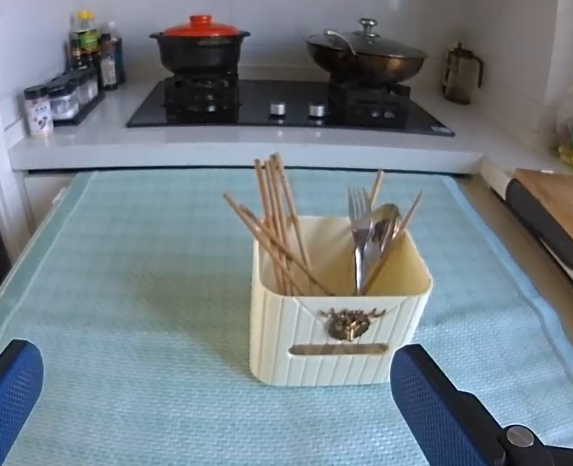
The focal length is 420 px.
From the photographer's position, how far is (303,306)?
1.116 ft

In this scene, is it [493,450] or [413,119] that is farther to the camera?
[413,119]

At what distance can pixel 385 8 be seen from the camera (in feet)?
3.85

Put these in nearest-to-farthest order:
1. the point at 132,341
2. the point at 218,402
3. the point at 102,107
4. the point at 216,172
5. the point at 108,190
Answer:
the point at 218,402, the point at 132,341, the point at 108,190, the point at 216,172, the point at 102,107

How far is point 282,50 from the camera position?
4.026 ft

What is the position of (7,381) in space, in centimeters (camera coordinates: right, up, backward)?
(-6.5, -3.6, -7.8)

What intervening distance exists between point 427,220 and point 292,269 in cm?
36.7

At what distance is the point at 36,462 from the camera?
0.938 ft

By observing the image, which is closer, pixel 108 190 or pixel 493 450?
pixel 493 450

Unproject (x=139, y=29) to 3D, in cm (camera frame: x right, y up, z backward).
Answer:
(-43.6, 63.8, -112.5)

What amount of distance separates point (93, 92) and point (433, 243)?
0.91 m

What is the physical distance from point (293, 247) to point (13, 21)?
2.583 ft

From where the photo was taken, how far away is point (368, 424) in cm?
36.8

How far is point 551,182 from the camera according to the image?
2.290 ft

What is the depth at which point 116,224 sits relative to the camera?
617 mm

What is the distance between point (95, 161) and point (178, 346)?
49.5cm

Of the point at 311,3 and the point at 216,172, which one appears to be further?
the point at 311,3

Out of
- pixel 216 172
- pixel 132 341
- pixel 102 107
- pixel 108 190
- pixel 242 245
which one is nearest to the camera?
pixel 132 341

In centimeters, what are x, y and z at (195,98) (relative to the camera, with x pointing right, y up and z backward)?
(-21.3, 32.6, -95.0)

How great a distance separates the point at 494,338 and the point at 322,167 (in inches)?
18.63

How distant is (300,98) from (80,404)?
0.92m

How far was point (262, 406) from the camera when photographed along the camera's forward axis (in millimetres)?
382

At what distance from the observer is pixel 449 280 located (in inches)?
22.34
